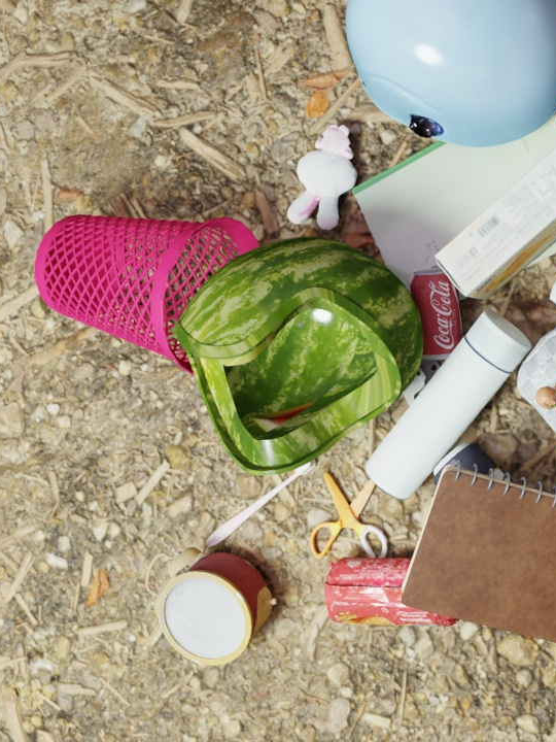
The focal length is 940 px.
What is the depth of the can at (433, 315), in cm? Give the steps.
Opposite edges: (427, 271), (445, 359)
True span across the view ≈ 10.1 cm
Span in the image = √((445 − 427)² + (359 − 271)²) = 90 px
Depth = focal length × true span ÷ span in the image = 940 × 10.1 ÷ 90 = 105.5 cm
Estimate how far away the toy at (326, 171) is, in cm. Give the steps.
Opposite edges: (341, 124), (320, 228)
True span across the view ≈ 12.6 cm
Span in the image = √((341 − 320)² + (228 − 124)²) = 106 px
Depth = focal length × true span ÷ span in the image = 940 × 12.6 ÷ 106 = 111.7 cm
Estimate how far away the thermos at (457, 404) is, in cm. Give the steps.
Opposite edges: (511, 324), (381, 489)
True span across the view ≈ 23.3 cm
Span in the image = √((511 − 381)² + (489 − 324)²) = 210 px
Depth = focal length × true span ÷ span in the image = 940 × 23.3 ÷ 210 = 104.3 cm
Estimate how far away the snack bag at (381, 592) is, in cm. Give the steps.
Opposite edges: (330, 618), (456, 620)
True span across the view ≈ 14.2 cm
Span in the image = √((456 − 330)² + (620 − 618)²) = 126 px
Depth = focal length × true span ÷ span in the image = 940 × 14.2 ÷ 126 = 105.9 cm
